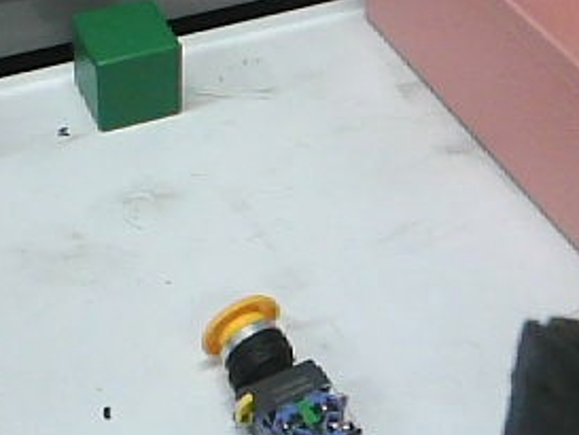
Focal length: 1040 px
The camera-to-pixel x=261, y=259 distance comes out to 51.1 centimeters.
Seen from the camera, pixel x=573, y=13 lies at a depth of 67.9 centimeters.
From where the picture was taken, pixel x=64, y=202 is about 52.9 centimeters away.
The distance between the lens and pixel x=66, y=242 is 51.1 centimeters.
